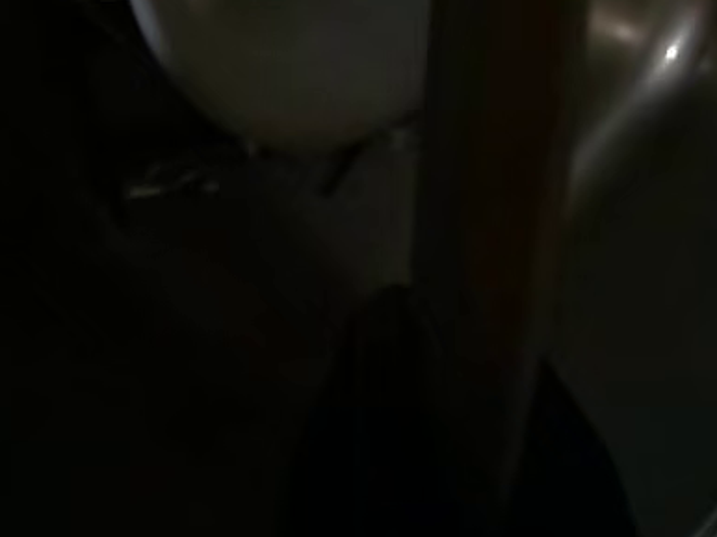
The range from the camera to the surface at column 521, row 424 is 7 centimetres.
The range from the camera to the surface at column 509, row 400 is 7 centimetres.
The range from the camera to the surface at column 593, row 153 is 44 centimetres.
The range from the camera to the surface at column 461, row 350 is 7 centimetres.
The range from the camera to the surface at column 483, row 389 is 7 centimetres.
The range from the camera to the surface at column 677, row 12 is 42 centimetres.
